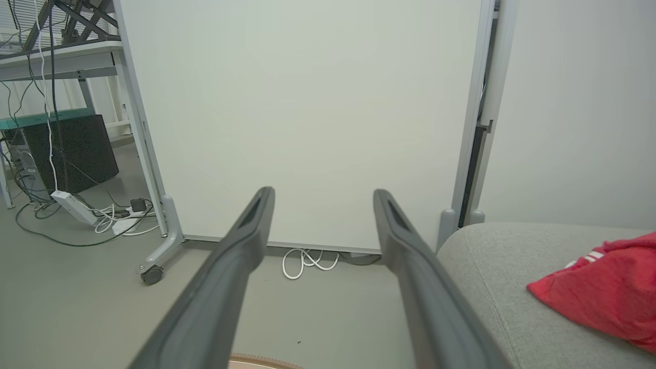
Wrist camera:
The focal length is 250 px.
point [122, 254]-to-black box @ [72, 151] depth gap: 600mm
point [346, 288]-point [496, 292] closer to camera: Point [496, 292]
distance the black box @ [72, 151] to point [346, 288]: 1980mm
